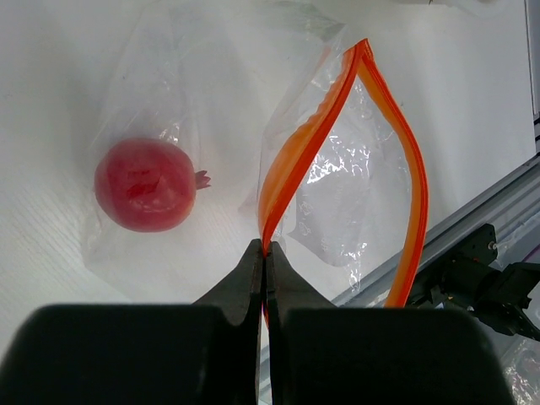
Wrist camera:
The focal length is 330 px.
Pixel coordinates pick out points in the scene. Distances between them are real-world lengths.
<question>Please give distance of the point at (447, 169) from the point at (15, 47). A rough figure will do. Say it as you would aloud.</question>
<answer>forty-nine centimetres</answer>
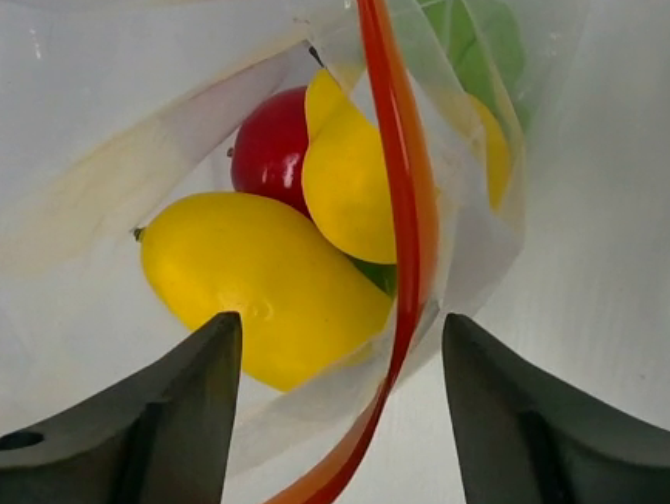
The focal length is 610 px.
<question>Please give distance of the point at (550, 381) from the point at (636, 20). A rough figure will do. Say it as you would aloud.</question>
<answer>twenty-three centimetres</answer>
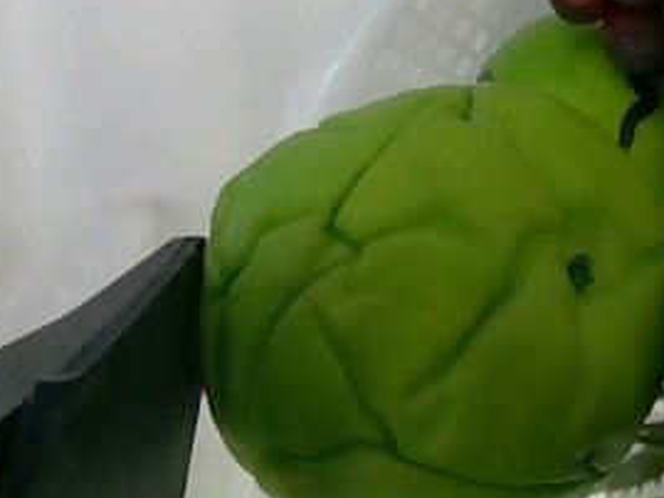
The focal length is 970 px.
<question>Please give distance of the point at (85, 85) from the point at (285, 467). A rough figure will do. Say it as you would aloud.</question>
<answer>thirty-four centimetres</answer>
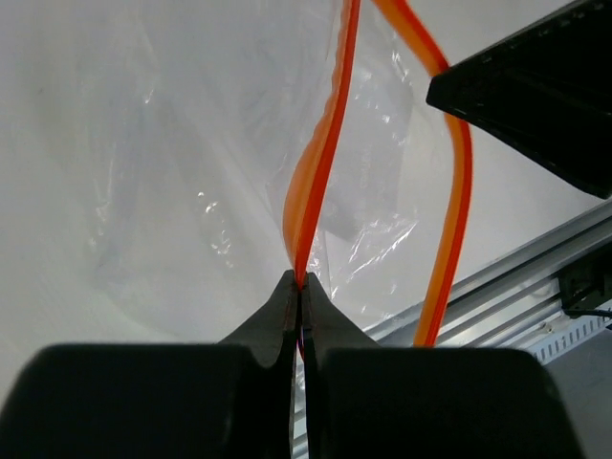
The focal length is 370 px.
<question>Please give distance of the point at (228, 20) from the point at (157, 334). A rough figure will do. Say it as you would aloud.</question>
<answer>twenty-six centimetres</answer>
